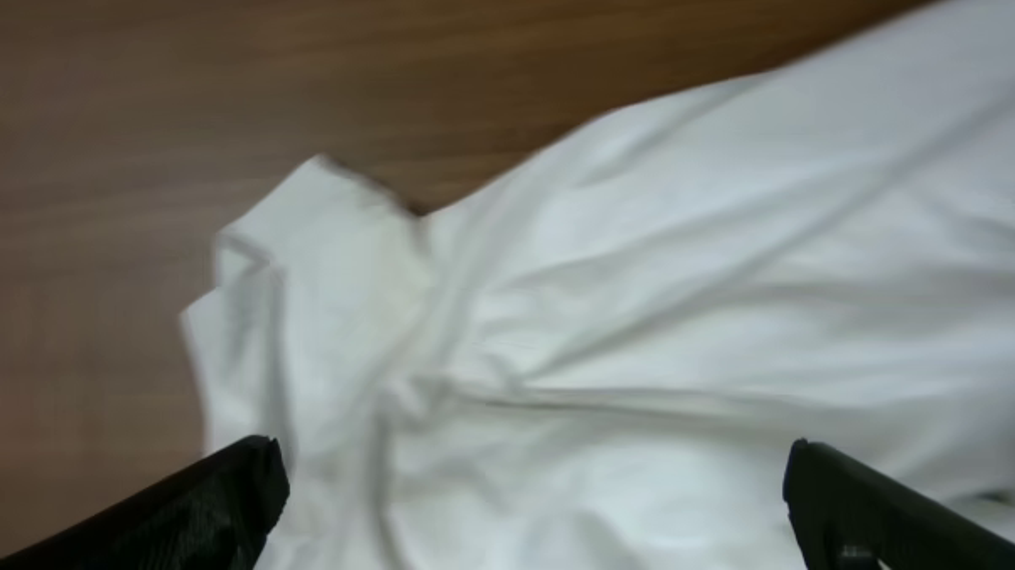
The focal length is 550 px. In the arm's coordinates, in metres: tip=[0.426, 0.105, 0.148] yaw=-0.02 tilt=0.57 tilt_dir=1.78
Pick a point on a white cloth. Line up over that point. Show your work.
White cloth: at (537, 366)
Going straight down, the gripper lands at: (585, 383)
Gap right in the picture ≈ -0.023 m
Gap up in the picture ≈ 0.007 m
Picture right, in the arm's axes = (cos(yaw), sin(yaw)) = (cos(-0.02), sin(-0.02)) = (1.000, -0.020)
Picture up, in the arm's axes = (-sin(yaw), cos(yaw)) = (0.020, 1.000)
Move = gap right × picture right + gap up × picture up = -0.023 × (1.000, -0.020) + 0.007 × (0.020, 1.000) = (-0.023, 0.007) m
Target = tip + move = (0.426, 0.105) + (-0.023, 0.007) = (0.403, 0.112) m
Length of the move = √((-0.023)² + 0.007²) = 0.024 m
Lined up before moving (within 0.02 m)? 0.024 ≥ 0.02, so no
